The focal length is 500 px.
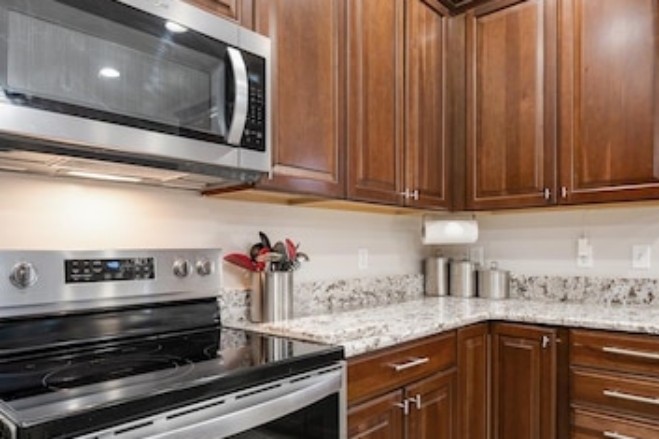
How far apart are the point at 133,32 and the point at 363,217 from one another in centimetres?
146

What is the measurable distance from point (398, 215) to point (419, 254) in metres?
0.31

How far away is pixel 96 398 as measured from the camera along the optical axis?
0.95 m

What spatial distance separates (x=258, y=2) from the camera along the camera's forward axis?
5.58 ft

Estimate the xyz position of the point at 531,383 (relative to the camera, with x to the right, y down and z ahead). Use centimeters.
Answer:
(86, 71, 210)

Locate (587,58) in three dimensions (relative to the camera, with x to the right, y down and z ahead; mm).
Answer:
(1168, -717, 2336)

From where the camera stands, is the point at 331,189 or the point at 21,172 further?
the point at 331,189

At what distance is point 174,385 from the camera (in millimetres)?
1041

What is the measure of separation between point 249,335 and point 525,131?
170cm

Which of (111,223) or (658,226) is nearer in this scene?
(111,223)

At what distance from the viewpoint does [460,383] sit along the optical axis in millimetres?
2037

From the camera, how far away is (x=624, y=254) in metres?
2.45

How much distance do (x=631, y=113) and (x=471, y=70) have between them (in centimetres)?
81

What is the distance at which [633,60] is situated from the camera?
2222 millimetres

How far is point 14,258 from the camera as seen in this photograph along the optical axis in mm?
1342

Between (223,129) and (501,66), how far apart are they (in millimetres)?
1674

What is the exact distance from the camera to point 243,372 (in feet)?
3.81

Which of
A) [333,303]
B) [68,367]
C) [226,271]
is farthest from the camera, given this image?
[333,303]

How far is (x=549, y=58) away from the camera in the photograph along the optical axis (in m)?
2.44

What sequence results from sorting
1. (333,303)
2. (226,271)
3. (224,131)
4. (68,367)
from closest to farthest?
(68,367) < (224,131) < (226,271) < (333,303)

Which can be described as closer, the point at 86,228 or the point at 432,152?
the point at 86,228

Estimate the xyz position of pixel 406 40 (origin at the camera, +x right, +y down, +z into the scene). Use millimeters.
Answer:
(351, -812, 2371)

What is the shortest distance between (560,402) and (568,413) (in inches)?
2.0
